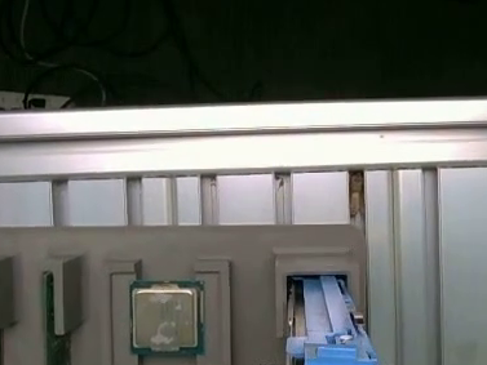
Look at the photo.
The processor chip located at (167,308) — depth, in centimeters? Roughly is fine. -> From the viewpoint of this photo, the processor chip located at (167,308) is 25 cm away.
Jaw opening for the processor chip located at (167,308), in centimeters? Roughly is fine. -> The processor chip located at (167,308) is approximately 3 cm in width.
